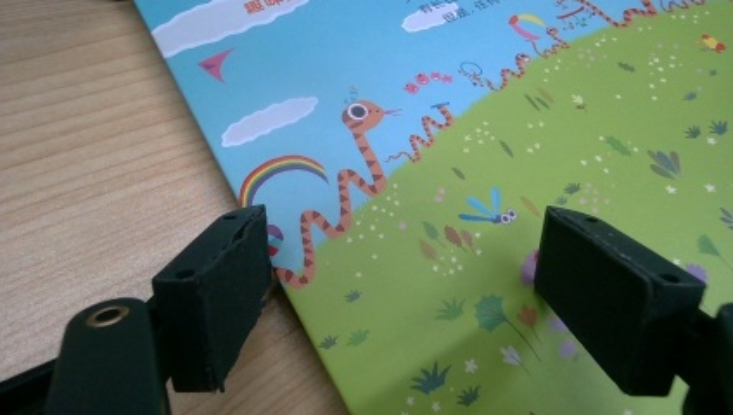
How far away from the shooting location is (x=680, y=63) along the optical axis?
0.450ft

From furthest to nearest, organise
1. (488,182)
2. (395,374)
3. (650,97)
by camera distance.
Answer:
(650,97) > (488,182) > (395,374)

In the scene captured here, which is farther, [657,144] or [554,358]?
[657,144]

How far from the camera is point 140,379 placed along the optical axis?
0.155 ft

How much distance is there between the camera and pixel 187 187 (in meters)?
0.118

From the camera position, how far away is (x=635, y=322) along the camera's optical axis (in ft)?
0.202

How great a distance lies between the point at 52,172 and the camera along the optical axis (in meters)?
0.111

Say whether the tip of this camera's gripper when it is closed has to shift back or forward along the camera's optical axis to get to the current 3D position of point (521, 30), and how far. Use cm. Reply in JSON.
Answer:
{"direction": "forward", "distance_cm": 2.5}

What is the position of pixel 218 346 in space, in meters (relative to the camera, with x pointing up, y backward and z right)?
(-0.024, -0.065, -0.026)

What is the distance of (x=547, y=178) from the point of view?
106 millimetres

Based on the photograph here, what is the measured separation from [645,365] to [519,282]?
33 millimetres

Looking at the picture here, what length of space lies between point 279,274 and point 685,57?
165 millimetres

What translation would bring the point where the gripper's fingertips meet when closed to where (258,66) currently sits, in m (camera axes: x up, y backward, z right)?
(0.053, -0.006, -0.044)

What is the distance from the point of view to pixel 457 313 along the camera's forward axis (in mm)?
89

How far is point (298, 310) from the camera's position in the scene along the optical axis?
0.289 ft

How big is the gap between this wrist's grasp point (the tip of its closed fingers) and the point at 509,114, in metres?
0.050

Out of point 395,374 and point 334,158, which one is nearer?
point 395,374

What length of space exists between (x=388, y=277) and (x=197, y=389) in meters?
0.046

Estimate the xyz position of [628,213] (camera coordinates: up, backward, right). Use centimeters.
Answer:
(-0.1, -10.3, 7.2)

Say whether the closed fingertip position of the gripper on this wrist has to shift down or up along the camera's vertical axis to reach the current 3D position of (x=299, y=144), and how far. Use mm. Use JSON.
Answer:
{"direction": "up", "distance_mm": 26}

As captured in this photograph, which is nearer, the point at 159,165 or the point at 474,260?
the point at 474,260

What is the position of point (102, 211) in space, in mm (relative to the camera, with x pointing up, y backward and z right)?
(-1, -108, -77)

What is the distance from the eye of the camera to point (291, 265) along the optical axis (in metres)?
0.092

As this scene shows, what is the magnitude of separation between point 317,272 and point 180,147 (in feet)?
0.232

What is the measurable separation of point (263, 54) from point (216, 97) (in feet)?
0.074

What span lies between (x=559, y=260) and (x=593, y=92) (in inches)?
2.97

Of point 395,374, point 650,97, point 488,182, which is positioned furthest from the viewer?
point 650,97
